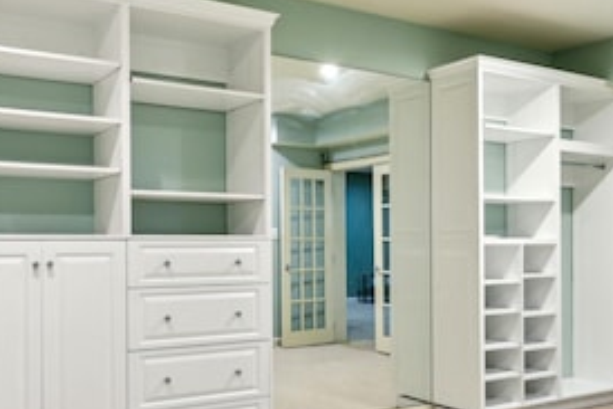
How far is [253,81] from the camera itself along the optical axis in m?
3.46

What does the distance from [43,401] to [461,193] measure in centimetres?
282

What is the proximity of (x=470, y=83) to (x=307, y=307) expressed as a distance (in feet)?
12.8

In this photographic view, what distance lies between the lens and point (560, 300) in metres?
4.93

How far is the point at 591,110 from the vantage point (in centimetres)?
532

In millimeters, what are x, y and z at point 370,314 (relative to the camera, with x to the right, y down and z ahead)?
(921, 1663, 10305)

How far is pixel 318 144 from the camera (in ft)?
25.2

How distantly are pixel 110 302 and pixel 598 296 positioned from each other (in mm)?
3799

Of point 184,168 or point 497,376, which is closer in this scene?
point 184,168

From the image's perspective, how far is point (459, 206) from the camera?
441 centimetres

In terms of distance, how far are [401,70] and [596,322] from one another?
7.89ft

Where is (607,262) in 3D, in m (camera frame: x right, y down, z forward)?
(2.16, 0.43, 5.18)

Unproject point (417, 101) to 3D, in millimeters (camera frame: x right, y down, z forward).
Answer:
(729, -689, 4764)

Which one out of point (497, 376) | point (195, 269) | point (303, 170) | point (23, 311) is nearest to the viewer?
point (23, 311)

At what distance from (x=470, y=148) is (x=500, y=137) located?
1.69ft

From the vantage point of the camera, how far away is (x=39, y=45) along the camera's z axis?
3043 mm

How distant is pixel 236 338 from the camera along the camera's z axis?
3188 mm

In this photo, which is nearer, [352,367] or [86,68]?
[86,68]

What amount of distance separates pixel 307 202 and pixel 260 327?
4537 mm

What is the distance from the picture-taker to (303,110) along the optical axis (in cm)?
725

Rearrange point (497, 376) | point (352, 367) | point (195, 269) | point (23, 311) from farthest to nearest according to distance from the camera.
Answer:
point (352, 367), point (497, 376), point (195, 269), point (23, 311)

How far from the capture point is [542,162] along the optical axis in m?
4.77

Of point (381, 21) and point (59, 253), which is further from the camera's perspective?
point (381, 21)
